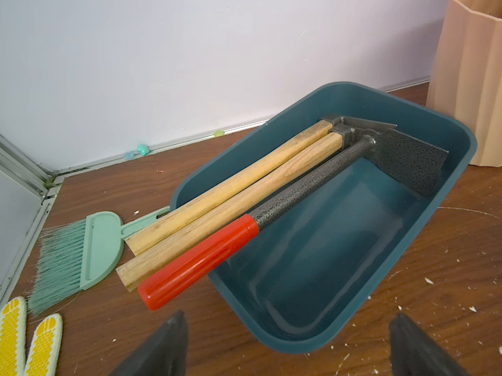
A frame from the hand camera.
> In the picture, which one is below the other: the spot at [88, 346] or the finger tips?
the spot at [88, 346]
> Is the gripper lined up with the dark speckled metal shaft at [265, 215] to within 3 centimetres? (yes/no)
no
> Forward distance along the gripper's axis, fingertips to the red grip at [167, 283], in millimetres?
roughly 77 millimetres
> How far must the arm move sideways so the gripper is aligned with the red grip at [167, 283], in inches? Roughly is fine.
left: 4 inches
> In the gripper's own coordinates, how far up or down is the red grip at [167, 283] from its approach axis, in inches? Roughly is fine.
down: 3 inches
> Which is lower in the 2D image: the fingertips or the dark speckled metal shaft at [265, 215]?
the fingertips
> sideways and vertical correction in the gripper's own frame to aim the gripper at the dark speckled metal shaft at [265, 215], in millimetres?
left: 21 millimetres, then down: 51 millimetres
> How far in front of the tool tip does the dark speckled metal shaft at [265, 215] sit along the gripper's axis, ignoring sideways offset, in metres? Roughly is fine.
roughly 0.14 metres
